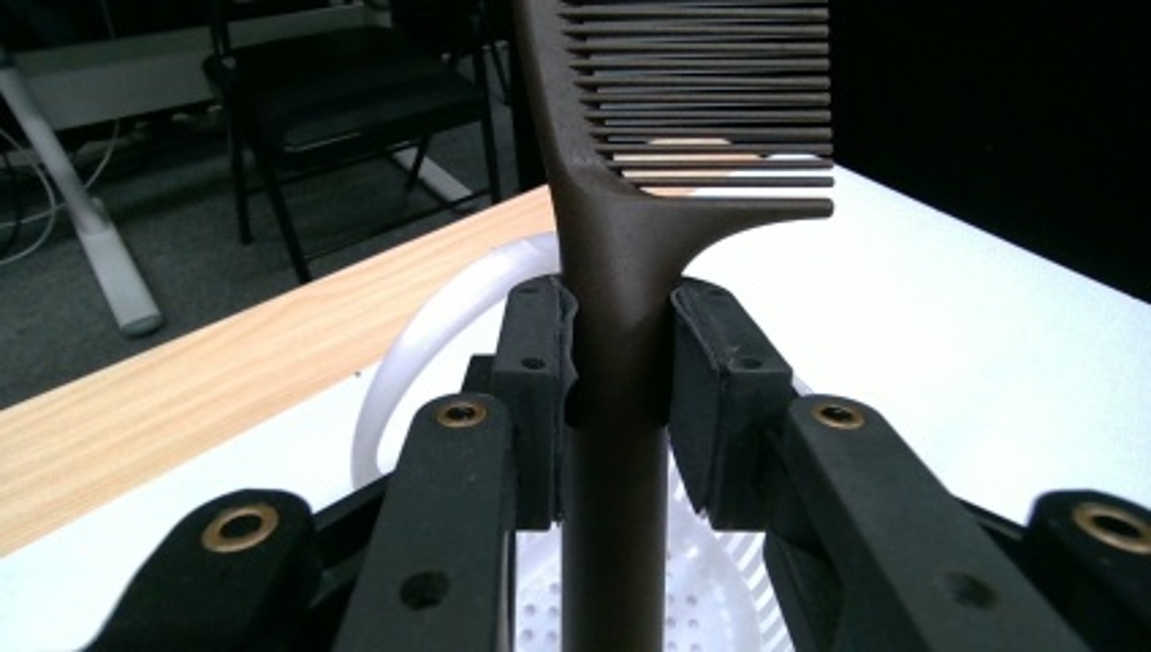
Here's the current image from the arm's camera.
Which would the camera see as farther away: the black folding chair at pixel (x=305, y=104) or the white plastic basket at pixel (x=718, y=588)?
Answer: black folding chair
